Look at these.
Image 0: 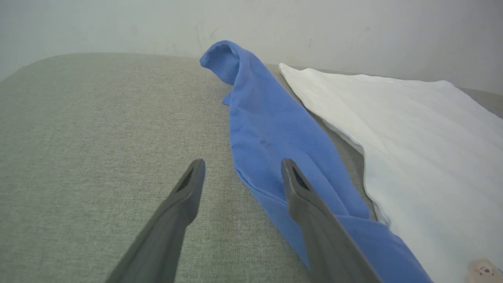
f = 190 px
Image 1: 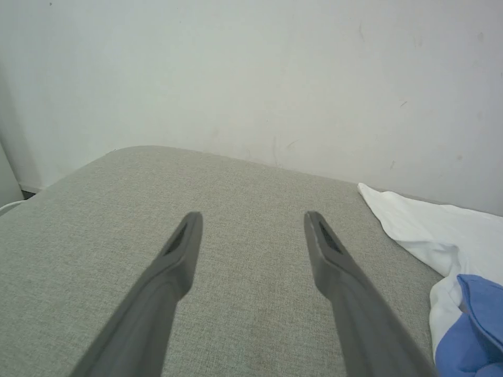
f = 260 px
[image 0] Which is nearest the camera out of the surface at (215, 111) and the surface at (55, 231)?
surface at (55, 231)

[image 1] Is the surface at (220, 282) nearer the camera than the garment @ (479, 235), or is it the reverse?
surface at (220, 282)

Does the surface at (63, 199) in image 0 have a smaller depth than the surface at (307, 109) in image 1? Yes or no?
yes

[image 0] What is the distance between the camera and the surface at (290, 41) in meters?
0.461

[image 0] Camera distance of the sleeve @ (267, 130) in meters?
0.174

